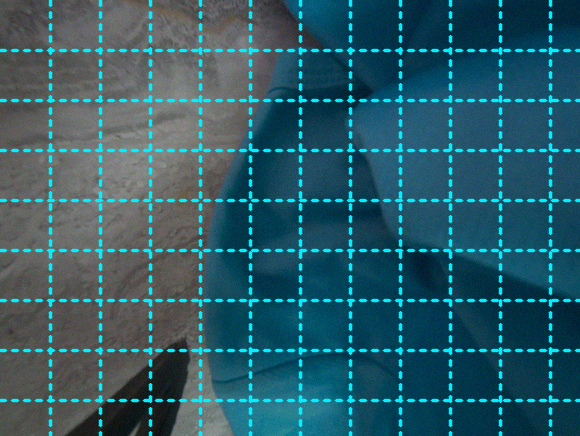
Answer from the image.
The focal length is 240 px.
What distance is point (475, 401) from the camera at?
about 6.4 cm

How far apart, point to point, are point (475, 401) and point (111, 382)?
about 13.4 cm

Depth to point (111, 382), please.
about 10.8 cm

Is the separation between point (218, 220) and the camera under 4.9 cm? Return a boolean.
false

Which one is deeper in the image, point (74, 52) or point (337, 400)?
point (337, 400)

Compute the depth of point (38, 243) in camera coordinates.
about 9.8 cm

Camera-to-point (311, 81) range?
about 9.8 cm

